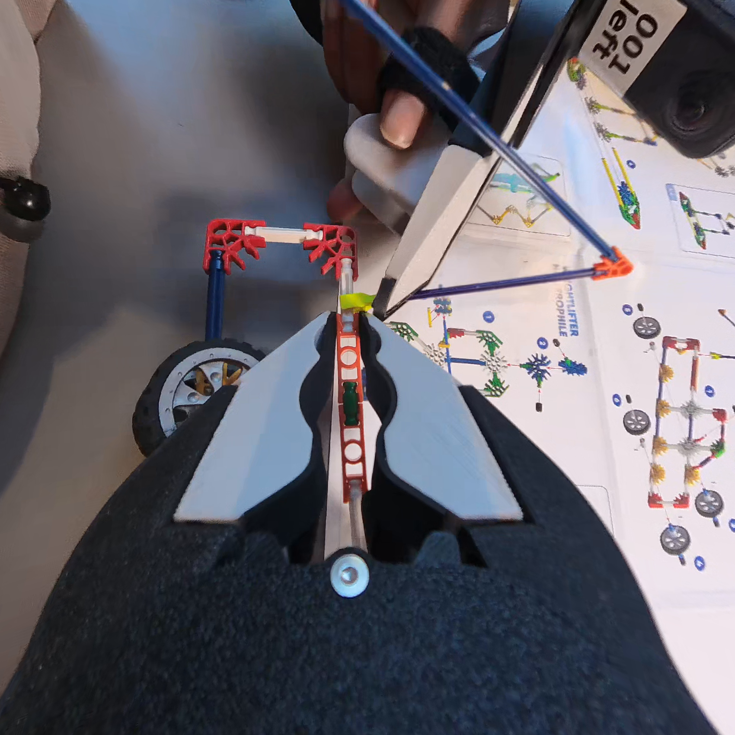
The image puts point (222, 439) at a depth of 0.078 metres.
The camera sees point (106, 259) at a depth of 0.154 metres.
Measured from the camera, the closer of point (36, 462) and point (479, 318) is point (36, 462).
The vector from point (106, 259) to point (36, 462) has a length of 0.090 metres.
